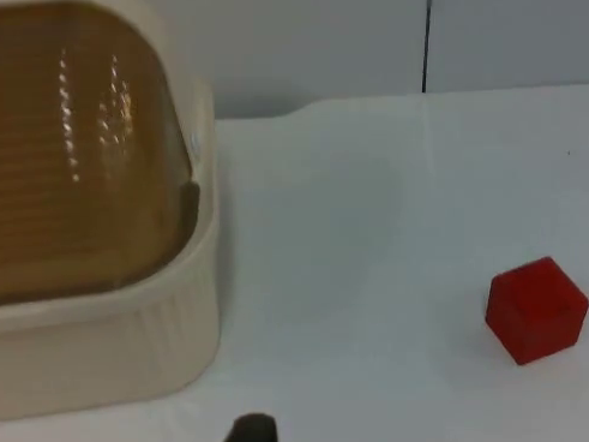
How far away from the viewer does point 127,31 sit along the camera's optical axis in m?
0.453

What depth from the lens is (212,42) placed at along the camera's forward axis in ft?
2.524

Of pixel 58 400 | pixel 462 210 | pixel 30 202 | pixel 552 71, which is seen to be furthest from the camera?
pixel 552 71

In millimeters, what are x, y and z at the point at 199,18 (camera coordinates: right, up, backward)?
(-94, 201, -751)

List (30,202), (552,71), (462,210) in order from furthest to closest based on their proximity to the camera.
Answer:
(552,71)
(462,210)
(30,202)

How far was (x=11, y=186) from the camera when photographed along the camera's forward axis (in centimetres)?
43.4

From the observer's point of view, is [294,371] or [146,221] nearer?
[146,221]

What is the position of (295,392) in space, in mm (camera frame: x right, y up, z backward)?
(1, -128, -540)

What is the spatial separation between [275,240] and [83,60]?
26.6 cm

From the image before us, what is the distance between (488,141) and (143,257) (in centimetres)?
42.0

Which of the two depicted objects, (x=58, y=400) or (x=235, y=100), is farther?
(x=235, y=100)

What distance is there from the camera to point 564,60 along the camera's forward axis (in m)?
0.778

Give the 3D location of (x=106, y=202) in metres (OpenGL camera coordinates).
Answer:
(-0.112, 0.011, -0.440)

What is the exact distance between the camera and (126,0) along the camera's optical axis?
0.478m

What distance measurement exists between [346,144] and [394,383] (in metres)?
0.295

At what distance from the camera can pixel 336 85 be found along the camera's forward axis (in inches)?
31.64

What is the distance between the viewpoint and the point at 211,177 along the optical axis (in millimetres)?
506

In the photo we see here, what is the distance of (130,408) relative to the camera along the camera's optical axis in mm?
541

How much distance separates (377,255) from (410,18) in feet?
0.853

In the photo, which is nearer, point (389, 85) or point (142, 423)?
point (142, 423)

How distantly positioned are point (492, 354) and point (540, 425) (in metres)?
0.066

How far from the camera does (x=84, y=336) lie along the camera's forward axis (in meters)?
0.468

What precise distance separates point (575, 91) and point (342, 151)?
0.859 feet
